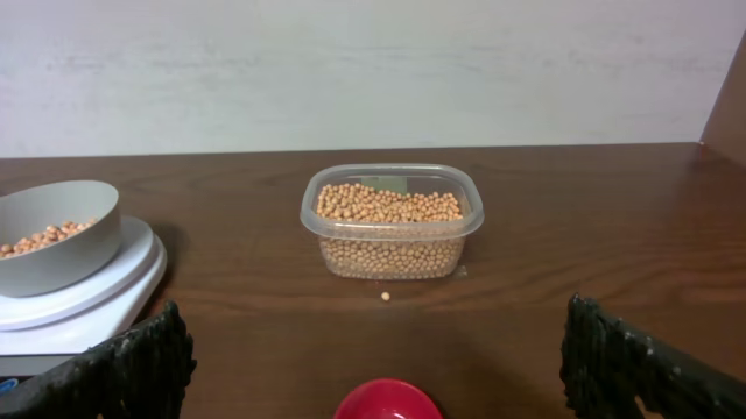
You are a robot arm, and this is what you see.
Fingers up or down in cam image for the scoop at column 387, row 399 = down
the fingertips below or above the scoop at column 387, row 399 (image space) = above
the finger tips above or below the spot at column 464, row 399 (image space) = above
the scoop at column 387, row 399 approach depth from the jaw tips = 8.4 cm
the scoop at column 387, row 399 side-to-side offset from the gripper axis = right 1.0 cm
